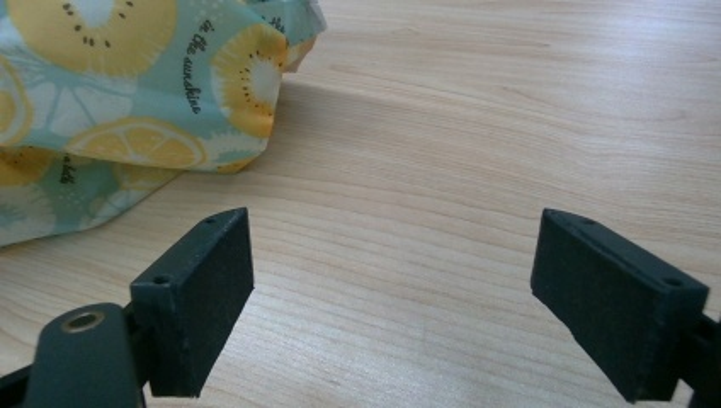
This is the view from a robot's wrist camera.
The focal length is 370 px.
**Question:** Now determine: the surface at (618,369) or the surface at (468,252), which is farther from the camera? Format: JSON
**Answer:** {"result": "surface at (468,252)"}

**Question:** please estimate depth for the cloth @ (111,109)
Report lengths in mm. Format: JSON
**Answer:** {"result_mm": 145}

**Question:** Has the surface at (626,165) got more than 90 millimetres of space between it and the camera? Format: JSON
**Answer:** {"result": true}

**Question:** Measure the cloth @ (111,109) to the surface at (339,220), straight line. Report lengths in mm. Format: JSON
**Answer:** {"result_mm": 104}

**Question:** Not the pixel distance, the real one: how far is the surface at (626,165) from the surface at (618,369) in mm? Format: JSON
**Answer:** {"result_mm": 148}

